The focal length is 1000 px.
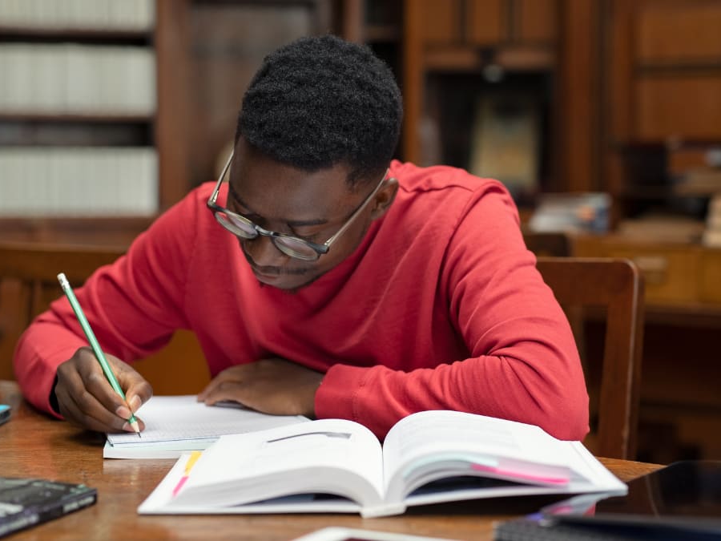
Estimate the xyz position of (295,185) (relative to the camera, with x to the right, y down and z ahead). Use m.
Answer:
(-0.07, -0.10, 1.13)

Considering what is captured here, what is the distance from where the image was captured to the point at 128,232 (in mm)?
3970

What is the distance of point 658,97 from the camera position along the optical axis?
3.62m

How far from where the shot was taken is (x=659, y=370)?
3.16 metres

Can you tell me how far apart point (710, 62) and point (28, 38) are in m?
2.68

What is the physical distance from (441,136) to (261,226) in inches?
112

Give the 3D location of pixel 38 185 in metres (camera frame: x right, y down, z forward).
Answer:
(-1.30, -0.34, 4.04)

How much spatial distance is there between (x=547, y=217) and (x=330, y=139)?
2.25 metres

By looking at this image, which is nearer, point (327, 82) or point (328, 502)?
point (328, 502)

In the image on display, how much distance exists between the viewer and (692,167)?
11.7 ft

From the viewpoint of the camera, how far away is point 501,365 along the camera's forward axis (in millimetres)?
1078

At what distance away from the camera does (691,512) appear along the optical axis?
73cm

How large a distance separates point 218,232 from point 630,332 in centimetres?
58

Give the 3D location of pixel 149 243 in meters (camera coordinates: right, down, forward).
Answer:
(-0.31, -0.04, 1.47)

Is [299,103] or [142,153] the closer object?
[299,103]

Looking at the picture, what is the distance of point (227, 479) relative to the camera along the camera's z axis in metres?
0.84

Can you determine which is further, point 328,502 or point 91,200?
point 91,200

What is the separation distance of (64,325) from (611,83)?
2.73m

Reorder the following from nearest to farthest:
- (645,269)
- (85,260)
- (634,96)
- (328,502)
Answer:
(328,502), (85,260), (645,269), (634,96)

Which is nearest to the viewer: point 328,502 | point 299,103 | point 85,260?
point 328,502

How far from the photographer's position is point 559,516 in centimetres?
75

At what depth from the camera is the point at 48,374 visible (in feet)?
4.25

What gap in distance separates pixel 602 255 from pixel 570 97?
96cm
